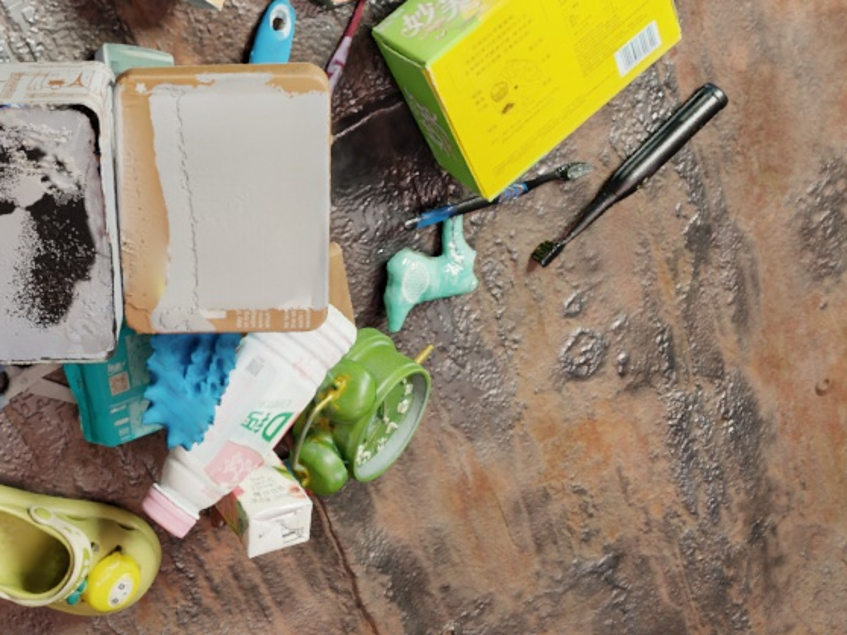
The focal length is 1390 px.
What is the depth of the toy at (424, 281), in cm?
112.1
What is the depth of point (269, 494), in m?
1.112
